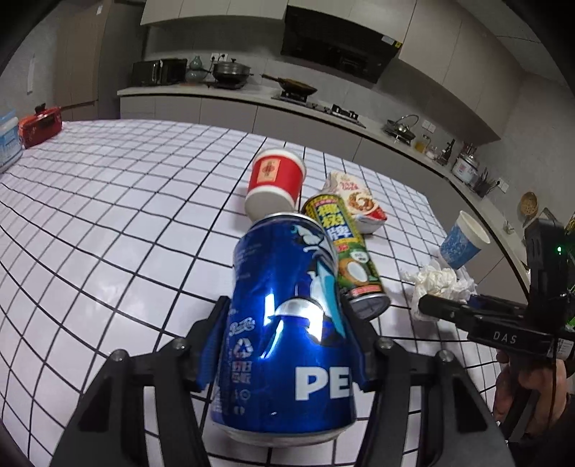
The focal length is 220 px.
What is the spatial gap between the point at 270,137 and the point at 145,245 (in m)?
1.50

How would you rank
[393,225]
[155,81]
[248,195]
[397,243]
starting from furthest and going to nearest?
[155,81], [393,225], [397,243], [248,195]

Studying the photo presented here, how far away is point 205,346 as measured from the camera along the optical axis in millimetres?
75

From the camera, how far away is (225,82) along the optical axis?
1.39 metres

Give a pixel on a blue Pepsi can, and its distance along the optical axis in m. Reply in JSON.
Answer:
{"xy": [283, 359], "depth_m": 0.068}

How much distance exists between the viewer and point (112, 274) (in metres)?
0.15

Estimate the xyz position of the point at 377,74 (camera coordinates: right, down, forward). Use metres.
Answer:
(0.824, -1.466, 1.327)

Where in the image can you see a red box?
[39, 124]

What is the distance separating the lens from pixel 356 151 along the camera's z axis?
146.0 centimetres

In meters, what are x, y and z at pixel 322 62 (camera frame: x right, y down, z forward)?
(0.358, -1.577, 1.388)

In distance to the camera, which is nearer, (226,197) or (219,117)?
(226,197)

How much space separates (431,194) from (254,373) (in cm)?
206.8

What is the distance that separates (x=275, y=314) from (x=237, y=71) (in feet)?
6.29

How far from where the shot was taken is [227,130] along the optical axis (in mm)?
456

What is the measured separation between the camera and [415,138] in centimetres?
171.4

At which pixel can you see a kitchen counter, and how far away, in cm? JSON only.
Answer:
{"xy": [251, 100], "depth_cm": 129.8}

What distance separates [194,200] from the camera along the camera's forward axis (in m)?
0.25

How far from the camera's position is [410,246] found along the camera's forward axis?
0.30 meters

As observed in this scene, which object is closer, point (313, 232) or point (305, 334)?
point (305, 334)

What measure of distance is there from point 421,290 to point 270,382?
0.19 m
